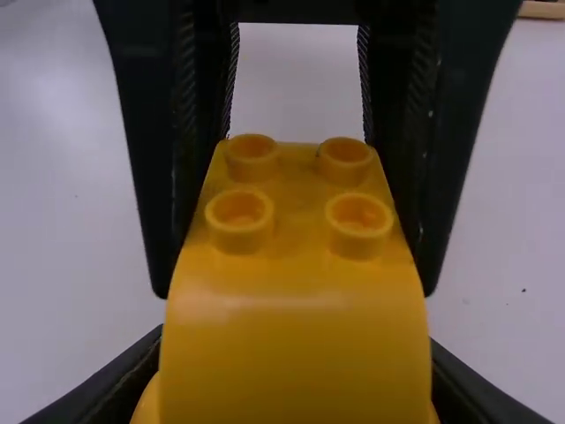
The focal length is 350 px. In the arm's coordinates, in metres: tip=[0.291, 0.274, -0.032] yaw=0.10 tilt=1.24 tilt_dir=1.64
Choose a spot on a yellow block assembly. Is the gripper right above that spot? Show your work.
Yellow block assembly: at (295, 321)
Spot straight below the gripper: (286, 343)
Gap right in the picture ≈ -0.001 m
Gap up in the picture ≈ -0.020 m (measured in the arm's xy plane; from this camera angle, the point appears above the landing spot)
Picture right, in the arm's axes = (cos(yaw), sin(yaw)) = (cos(0.10), sin(0.10)) = (0.995, 0.100)
Picture up, in the arm's axes = (-sin(yaw), cos(yaw)) = (-0.100, 0.995)
Move = gap right × picture right + gap up × picture up = -0.001 × (0.995, 0.100) + (-0.020) × (-0.100, 0.995) = (0.001, -0.020) m
New position = tip + move = (0.291, 0.274) + (0.001, -0.020) = (0.292, 0.254) m
Length of the move = √(0.001² + (-0.020)²) = 0.02002 m
Lined up (within 0.02 m)? 0.02002 ≥ 0.02, so no
